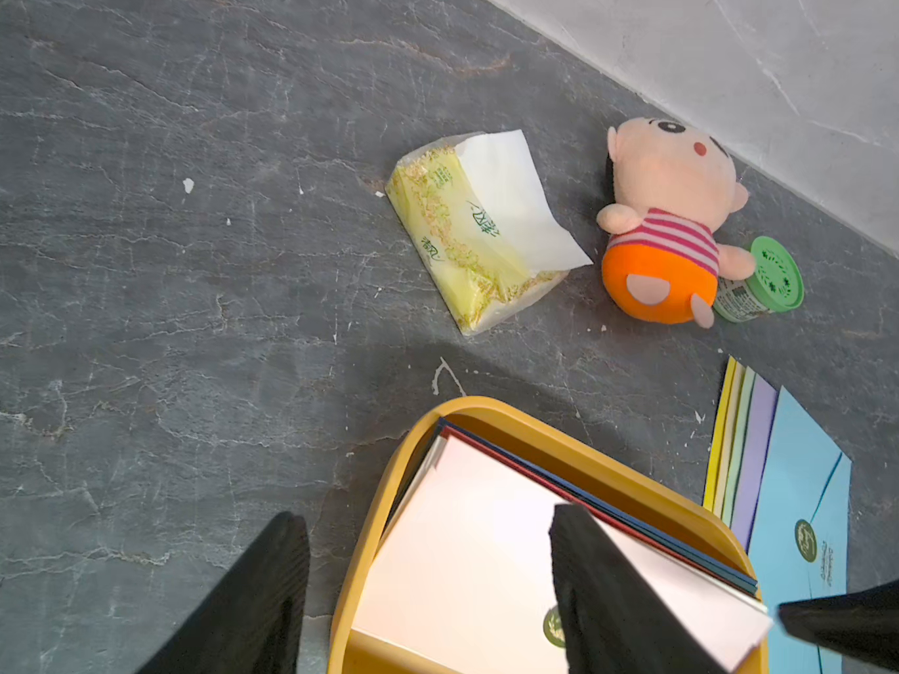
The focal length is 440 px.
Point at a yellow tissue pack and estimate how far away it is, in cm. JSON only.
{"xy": [468, 230], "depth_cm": 30.3}
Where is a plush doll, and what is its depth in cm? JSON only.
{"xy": [678, 189], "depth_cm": 35.7}
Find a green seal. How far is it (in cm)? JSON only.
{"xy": [546, 627], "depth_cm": 23.3}
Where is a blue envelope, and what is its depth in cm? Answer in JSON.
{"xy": [805, 490], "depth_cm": 39.3}
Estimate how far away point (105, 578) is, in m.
0.213
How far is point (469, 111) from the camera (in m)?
0.407
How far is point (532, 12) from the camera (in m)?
0.491
